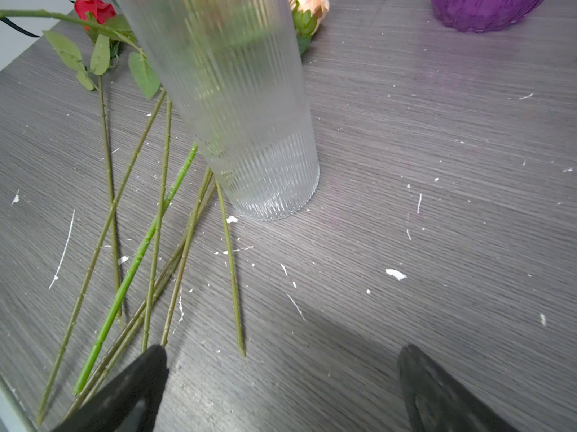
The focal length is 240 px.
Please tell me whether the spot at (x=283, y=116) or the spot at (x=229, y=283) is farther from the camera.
spot at (x=229, y=283)
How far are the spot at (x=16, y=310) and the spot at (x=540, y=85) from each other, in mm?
505
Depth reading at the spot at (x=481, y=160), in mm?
196
